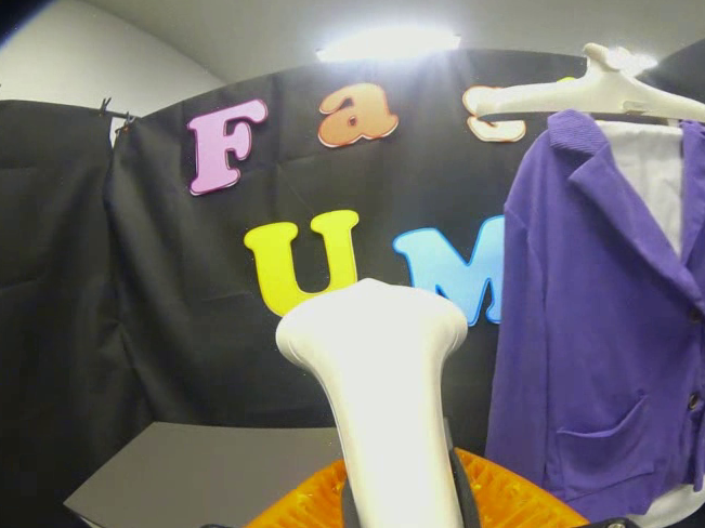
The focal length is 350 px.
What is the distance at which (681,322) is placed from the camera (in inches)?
10.35

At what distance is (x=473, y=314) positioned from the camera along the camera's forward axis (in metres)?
0.870

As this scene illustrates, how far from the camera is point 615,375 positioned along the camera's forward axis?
294 mm

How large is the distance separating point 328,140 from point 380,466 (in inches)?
39.27

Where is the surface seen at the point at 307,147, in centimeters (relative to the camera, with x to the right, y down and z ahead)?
(-14.0, -38.5, 97.4)

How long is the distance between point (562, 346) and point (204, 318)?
34.97 inches

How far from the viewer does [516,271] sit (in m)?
0.351

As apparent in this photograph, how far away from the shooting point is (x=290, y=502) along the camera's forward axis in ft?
0.293

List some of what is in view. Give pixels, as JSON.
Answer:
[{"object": "cloth-walled recording booth", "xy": [34, 312]}]

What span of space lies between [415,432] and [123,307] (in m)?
1.070

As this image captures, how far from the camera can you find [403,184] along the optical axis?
925 mm

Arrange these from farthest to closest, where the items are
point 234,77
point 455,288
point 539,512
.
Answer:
point 234,77, point 455,288, point 539,512

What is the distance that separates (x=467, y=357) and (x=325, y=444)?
0.572m

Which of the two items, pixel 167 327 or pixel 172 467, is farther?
pixel 167 327

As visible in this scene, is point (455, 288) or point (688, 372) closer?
point (688, 372)

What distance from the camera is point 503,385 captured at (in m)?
0.367

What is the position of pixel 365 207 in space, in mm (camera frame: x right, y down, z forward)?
(32, -177, 953)

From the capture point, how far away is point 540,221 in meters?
0.327
